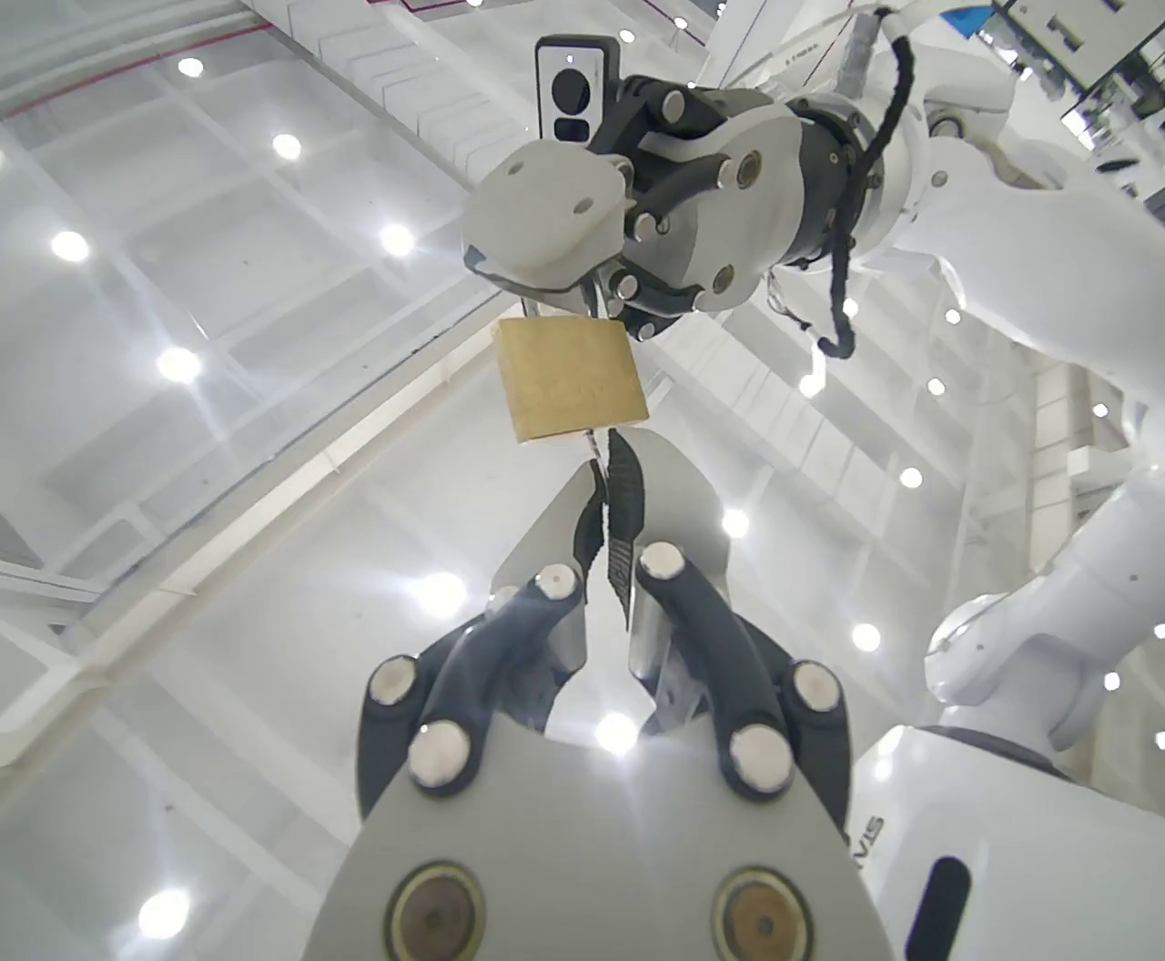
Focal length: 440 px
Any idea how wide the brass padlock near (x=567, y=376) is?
roughly 4 cm
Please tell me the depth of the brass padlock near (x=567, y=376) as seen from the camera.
roughly 14 cm
